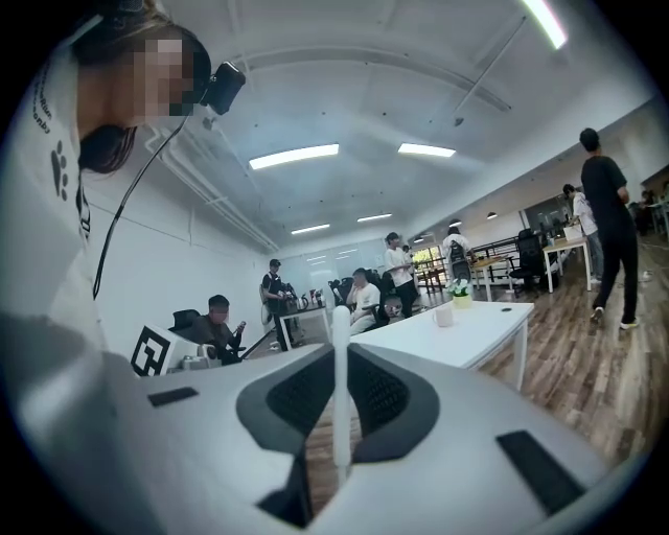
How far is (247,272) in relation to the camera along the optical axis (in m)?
3.734

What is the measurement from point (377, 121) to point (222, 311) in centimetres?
368.8

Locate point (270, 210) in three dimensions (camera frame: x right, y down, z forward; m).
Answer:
(-2.257, -1.753, 4.562)

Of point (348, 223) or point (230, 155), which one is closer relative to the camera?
point (230, 155)

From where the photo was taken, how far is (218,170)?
2362mm

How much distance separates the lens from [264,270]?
4998mm

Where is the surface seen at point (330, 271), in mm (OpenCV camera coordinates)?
(-383, 168, 5369)

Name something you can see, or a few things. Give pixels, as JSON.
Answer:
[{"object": "thin white toothbrush", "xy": [341, 344]}]

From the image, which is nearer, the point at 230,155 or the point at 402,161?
the point at 230,155

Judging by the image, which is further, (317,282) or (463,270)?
(317,282)

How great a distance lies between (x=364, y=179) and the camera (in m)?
4.150

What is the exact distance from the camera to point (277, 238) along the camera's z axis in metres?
5.422

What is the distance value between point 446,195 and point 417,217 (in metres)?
1.551

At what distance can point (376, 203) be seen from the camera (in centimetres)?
577.9

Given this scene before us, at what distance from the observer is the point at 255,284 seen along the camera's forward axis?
13.276 feet

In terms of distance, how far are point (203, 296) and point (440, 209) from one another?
19.831ft

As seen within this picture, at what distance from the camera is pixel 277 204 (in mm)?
4346

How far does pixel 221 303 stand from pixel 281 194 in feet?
11.785
